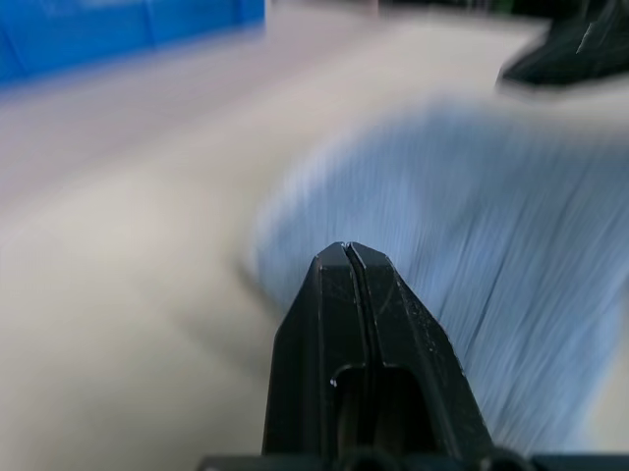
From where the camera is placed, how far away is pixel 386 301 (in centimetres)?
6.9

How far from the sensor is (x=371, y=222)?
0.14 m

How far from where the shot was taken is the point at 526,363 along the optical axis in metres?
0.09

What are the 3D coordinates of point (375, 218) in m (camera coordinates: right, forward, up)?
(0.022, 0.139, 0.007)

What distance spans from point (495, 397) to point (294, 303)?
0.05m

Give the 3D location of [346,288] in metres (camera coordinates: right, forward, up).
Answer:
(0.006, 0.072, -0.010)

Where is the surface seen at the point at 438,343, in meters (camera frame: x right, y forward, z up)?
(0.020, 0.063, -0.017)

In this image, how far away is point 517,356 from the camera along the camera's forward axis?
0.301 feet

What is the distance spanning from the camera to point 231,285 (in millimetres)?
147

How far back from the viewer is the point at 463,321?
0.10 metres

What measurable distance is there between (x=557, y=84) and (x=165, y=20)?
1.171 feet

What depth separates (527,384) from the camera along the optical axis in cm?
8.8

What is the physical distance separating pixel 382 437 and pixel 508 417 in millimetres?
37

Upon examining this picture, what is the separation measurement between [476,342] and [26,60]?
374 mm

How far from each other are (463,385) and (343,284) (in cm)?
2.6

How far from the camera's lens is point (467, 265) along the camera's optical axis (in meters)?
0.12

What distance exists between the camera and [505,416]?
84mm

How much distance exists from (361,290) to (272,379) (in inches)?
0.90
